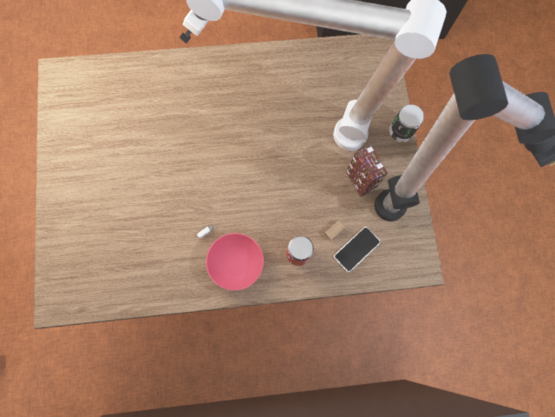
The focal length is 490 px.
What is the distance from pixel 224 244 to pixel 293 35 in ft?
4.71

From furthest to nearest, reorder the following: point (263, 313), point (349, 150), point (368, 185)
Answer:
point (263, 313)
point (349, 150)
point (368, 185)

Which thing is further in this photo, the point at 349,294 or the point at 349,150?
the point at 349,150

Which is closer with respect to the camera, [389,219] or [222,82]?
[389,219]

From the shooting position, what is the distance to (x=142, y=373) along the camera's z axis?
2.08 metres

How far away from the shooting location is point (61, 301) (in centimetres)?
148.1

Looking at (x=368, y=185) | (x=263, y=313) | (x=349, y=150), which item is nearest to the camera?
(x=368, y=185)

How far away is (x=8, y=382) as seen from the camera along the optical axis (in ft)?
6.75

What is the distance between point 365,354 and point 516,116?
145.3 centimetres

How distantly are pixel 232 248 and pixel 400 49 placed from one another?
2.520 feet

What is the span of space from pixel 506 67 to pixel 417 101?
50.8 centimetres

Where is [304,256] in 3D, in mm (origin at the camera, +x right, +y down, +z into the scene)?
(79, 139, 1428)

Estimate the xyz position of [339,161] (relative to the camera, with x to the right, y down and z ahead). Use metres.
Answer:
(0.204, -0.155, 1.625)

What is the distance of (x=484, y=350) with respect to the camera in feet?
7.06

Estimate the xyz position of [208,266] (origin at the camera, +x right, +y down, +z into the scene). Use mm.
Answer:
(-206, 172, 1479)

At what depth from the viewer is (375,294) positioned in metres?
2.20

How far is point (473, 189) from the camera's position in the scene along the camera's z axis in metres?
2.34

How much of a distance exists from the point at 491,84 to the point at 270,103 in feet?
3.16

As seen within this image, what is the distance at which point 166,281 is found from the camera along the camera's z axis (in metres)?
1.50

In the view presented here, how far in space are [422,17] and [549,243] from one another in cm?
168.4

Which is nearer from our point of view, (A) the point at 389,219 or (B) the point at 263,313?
(A) the point at 389,219

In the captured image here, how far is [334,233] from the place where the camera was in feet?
5.04

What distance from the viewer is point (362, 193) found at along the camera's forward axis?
1.56m
